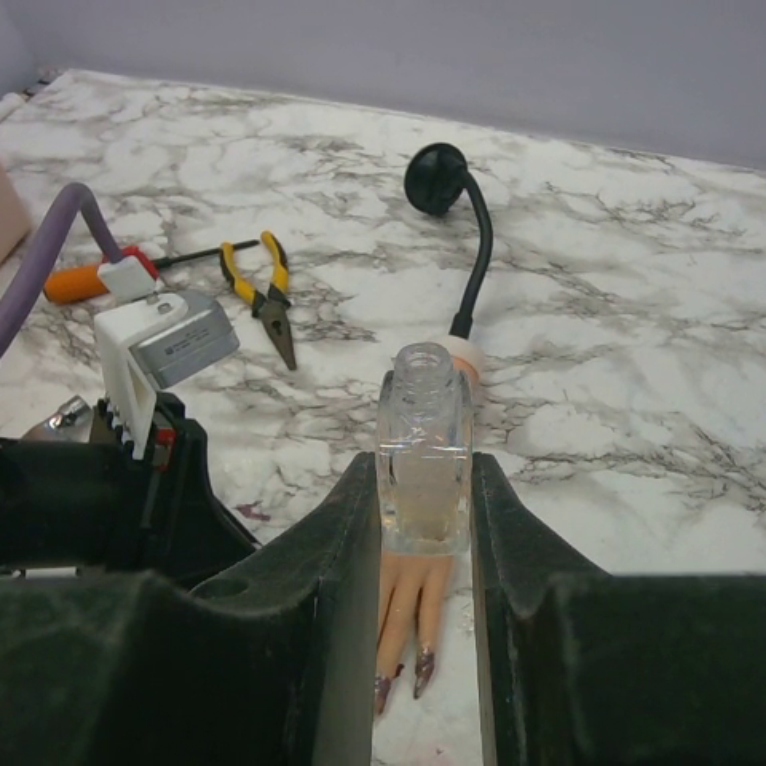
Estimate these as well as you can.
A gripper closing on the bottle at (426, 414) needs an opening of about 2.0 centimetres.
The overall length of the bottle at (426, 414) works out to 4.7 centimetres.
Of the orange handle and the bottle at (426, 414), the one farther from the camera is the orange handle.
